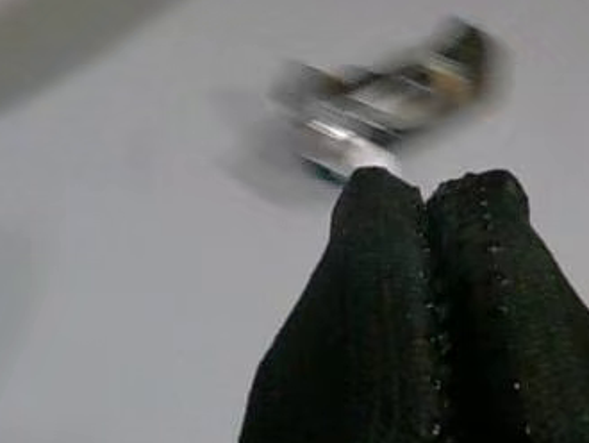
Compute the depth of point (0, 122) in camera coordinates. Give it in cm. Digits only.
28.1

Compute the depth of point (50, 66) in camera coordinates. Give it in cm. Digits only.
31.1

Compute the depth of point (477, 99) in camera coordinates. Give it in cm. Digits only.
30.3

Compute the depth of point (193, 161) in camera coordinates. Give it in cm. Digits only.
27.0

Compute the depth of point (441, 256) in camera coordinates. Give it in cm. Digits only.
8.1

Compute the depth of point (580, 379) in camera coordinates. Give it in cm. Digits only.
6.1

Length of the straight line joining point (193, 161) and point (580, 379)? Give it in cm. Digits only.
22.0

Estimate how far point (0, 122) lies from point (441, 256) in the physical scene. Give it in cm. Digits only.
24.0

